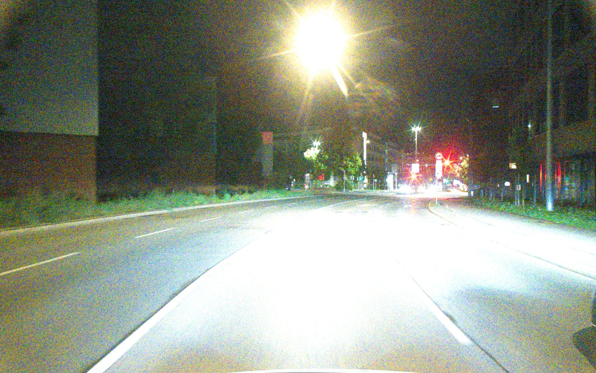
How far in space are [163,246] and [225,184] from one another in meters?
48.2

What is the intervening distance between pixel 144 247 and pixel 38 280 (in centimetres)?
394

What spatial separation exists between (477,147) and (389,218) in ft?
147

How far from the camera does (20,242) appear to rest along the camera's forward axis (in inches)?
476

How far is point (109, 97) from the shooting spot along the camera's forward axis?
3527 centimetres

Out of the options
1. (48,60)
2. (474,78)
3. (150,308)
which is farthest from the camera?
(474,78)

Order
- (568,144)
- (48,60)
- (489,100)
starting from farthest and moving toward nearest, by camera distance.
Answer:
(489,100) > (568,144) > (48,60)

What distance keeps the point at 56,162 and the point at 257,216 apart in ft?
37.3

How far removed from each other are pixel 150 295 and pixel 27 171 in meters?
21.8

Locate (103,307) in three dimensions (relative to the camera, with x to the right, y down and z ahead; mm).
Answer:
(-2437, 1449, 6129)

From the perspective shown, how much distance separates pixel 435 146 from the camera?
1517 inches

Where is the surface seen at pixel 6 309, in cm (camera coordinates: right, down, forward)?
(-354, 143, 599)

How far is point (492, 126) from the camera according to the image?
63.6 m

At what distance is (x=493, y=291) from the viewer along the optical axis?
7488mm

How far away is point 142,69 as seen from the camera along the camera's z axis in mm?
33669

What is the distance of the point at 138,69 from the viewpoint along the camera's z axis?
35.1 m

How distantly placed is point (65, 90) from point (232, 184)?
108 ft

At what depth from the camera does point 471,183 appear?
6407 cm

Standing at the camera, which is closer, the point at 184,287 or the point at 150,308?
the point at 150,308

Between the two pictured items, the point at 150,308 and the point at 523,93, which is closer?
the point at 150,308

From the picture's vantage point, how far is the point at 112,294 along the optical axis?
22.5ft

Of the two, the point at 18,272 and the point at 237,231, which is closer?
the point at 18,272

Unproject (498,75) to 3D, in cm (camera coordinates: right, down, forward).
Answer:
(2598, -1362, 6635)
